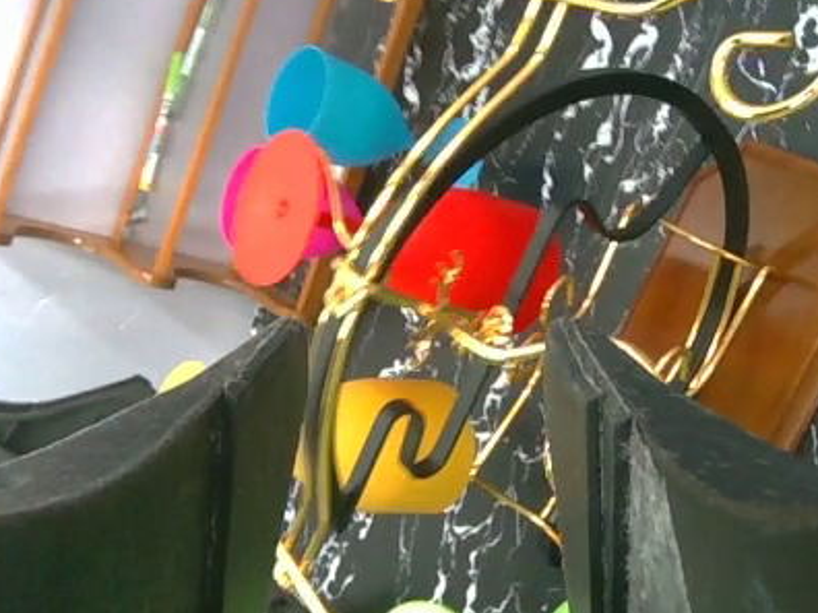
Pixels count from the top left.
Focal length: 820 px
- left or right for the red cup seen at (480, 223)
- right
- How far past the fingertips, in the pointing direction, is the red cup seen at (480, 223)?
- 20.5 centimetres
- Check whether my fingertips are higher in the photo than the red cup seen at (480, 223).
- no
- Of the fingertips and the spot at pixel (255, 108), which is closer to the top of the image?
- the spot at pixel (255, 108)
